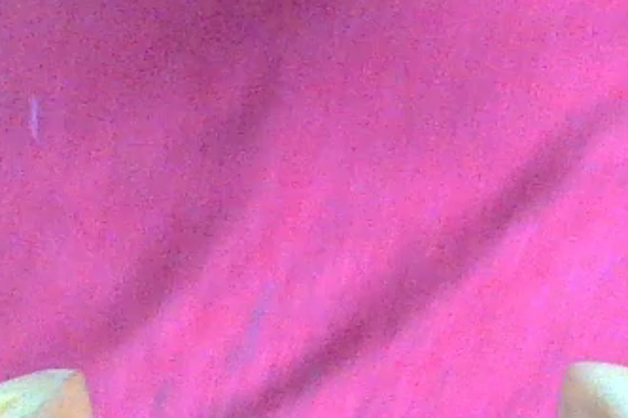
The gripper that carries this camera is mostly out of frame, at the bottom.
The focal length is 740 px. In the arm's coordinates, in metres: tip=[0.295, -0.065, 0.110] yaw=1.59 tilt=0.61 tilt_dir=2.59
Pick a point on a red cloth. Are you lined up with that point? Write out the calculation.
Red cloth: at (366, 53)
Where the gripper would land if lowered straight down: (187, 288)
Offset right in the image ≈ 0.049 m
Offset up in the image ≈ 0.060 m
Image right, in the arm's axes = (cos(yaw), sin(yaw)) = (cos(1.59), sin(1.59)) = (-0.019, 1.000)
Image up, in the arm's axes = (-sin(yaw), cos(yaw)) = (-1.000, -0.019)
Move = offset right × image right + offset up × image up = 0.049 × (-0.019, 1.000) + 0.060 × (-1.000, -0.019) = (-0.061, 0.048) m
Target = tip + move = (0.295, -0.065) + (-0.061, 0.048) = (0.234, -0.017) m
Length of the move = √((-0.061)² + 0.048²) = 0.078 m
Lined up (within 0.02 m)? 0.078 ≥ 0.02, so no
